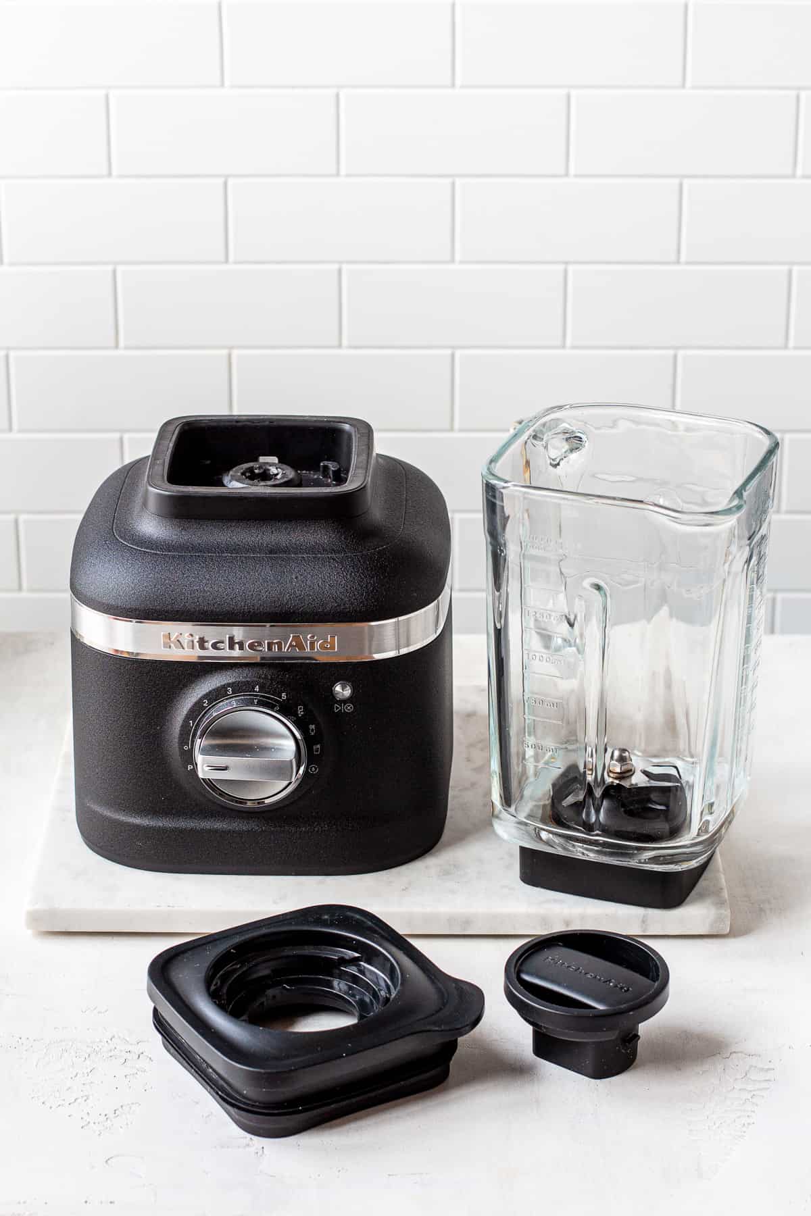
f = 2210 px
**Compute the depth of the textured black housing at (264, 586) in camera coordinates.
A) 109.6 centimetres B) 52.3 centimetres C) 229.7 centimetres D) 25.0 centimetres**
A) 109.6 centimetres

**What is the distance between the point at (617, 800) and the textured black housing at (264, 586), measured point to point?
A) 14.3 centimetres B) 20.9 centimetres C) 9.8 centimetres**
B) 20.9 centimetres

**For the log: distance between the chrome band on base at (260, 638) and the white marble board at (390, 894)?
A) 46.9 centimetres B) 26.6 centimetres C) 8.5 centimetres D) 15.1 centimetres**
D) 15.1 centimetres

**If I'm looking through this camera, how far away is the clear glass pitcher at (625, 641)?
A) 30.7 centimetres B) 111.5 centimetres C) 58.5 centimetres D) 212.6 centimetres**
B) 111.5 centimetres

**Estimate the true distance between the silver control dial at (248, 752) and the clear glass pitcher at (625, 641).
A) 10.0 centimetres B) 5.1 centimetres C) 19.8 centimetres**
C) 19.8 centimetres

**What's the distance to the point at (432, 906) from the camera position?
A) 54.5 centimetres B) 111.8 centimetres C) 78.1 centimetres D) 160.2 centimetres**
B) 111.8 centimetres

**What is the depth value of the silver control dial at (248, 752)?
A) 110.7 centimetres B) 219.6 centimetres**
A) 110.7 centimetres

